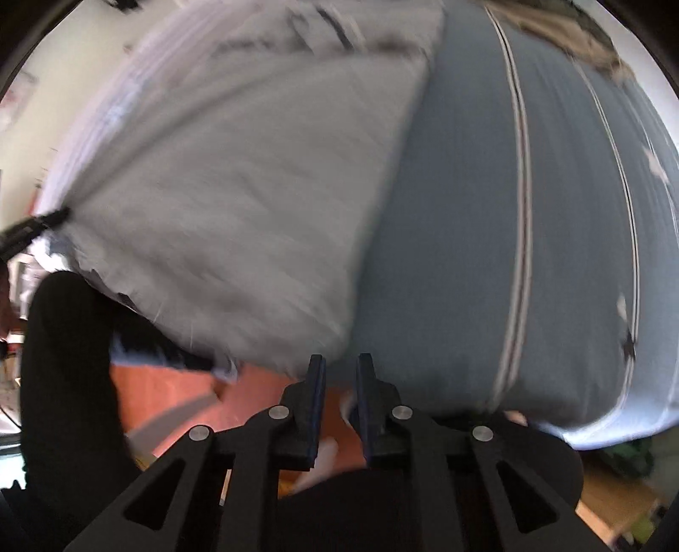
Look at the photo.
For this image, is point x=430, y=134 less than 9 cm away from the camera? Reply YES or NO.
NO

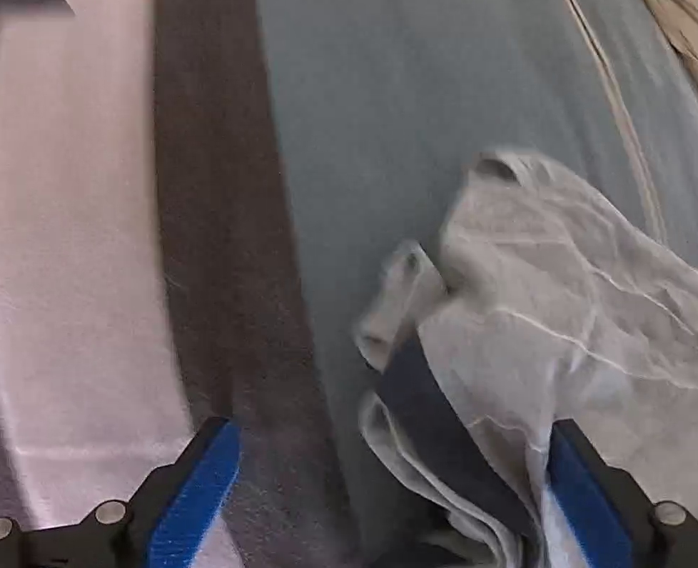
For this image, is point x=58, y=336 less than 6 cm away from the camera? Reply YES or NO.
NO

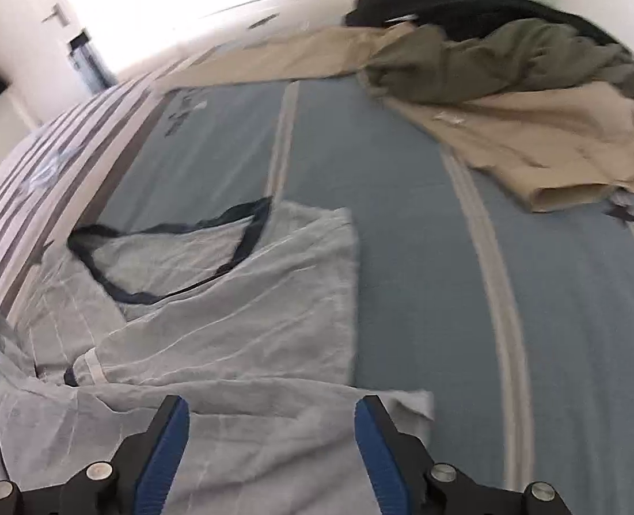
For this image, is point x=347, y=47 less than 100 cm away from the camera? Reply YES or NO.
YES

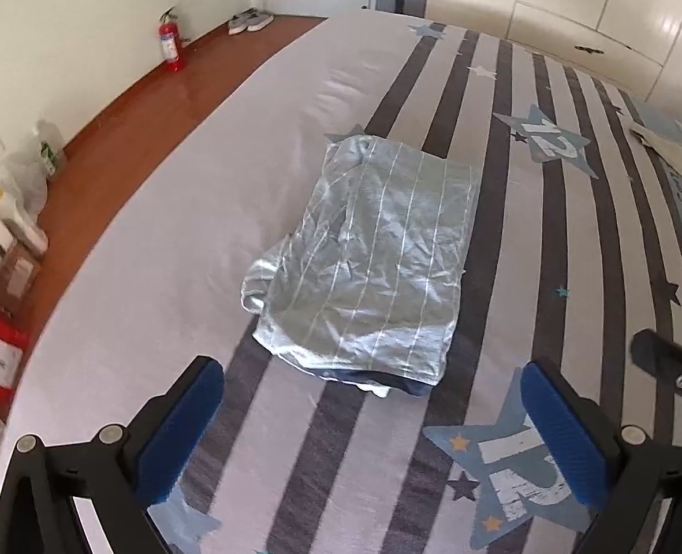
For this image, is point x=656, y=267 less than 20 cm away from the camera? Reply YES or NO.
NO

